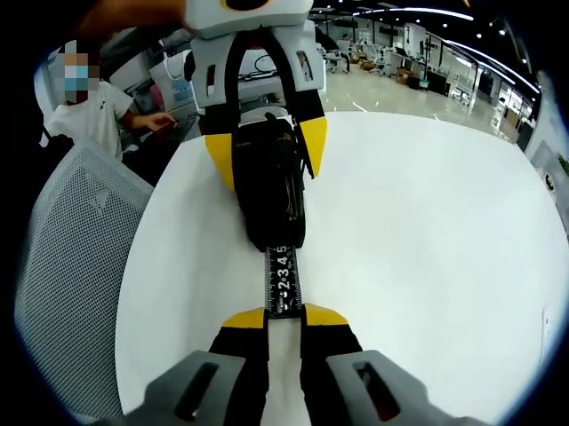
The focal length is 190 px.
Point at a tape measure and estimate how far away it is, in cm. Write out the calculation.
Position in the image: (283, 297)
Opposite edges: (266, 282), (299, 282)
Size in the image = 299 - 266 = 33 px
True size: about 2.3 cm
Depth = focal length * true size / size in the image = 190 * 2.3 / 33 = 13.2 cm
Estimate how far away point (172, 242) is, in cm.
17.3
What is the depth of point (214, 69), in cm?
9.5
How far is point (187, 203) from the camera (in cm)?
20.3
